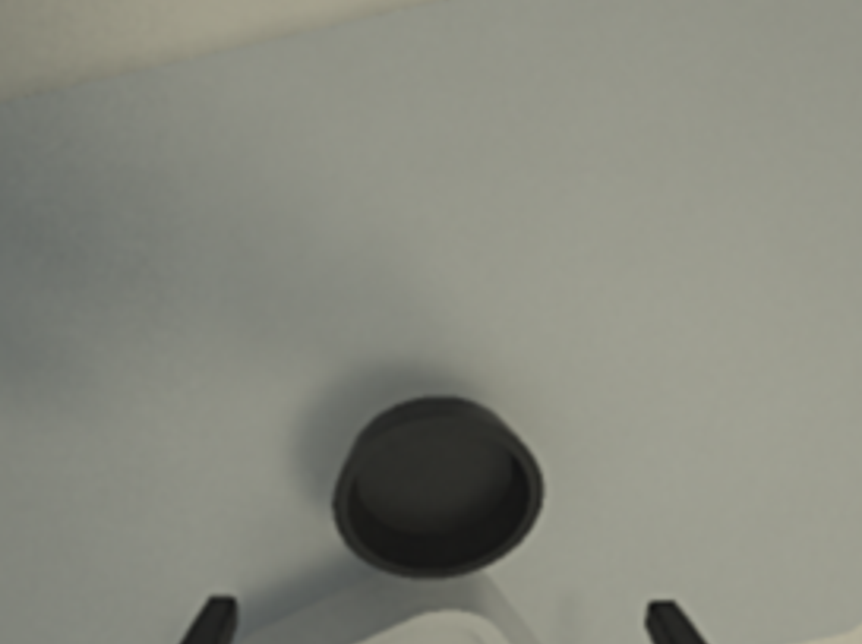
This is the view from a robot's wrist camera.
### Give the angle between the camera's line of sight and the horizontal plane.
64°

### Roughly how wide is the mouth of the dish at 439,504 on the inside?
2.4 in

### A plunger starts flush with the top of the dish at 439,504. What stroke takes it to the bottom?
0.6 in

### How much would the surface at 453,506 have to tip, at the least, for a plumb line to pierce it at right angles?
0°

